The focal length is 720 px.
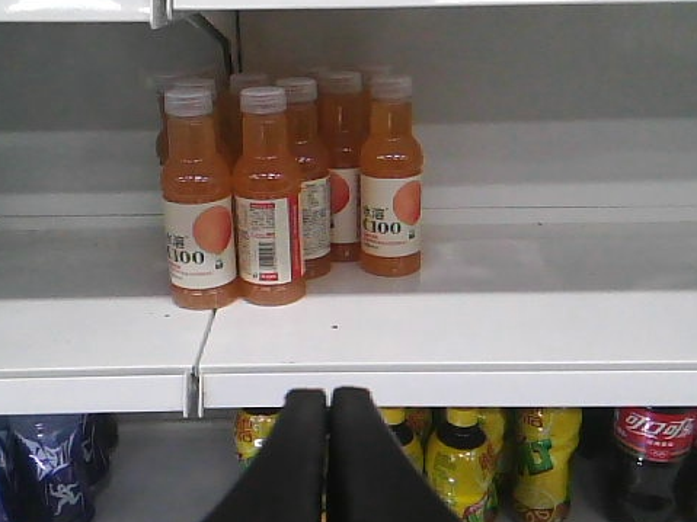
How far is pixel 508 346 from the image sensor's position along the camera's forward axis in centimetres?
60.2

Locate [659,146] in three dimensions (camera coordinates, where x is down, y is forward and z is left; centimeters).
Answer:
(-13.5, 86.5, -36.6)

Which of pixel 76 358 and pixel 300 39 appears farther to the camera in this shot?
pixel 300 39

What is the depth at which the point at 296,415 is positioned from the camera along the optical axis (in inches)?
4.11

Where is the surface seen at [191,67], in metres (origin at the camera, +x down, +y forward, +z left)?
(-0.222, 0.823, 0.180)

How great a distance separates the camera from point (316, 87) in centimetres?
69.8

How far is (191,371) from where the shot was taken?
0.57m

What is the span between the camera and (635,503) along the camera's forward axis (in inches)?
31.24

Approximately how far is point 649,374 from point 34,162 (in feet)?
2.29

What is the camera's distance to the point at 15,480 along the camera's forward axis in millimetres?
755

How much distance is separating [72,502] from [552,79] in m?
0.72

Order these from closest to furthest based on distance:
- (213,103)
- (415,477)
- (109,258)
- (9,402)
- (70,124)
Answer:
(415,477), (9,402), (213,103), (109,258), (70,124)

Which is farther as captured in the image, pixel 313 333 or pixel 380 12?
pixel 380 12

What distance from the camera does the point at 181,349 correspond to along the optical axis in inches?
23.53

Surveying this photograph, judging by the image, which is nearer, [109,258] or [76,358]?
[76,358]

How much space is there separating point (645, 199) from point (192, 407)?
0.61 metres

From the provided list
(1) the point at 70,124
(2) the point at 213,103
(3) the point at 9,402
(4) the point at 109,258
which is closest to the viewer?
(3) the point at 9,402

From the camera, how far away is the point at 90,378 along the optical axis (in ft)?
1.85

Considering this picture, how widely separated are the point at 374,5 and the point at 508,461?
1.777 feet

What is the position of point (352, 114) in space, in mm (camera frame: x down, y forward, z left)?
(-149, 733, -4)

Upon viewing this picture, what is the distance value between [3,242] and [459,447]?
0.56m

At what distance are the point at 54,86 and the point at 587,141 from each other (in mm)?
622

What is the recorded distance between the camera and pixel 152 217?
871mm
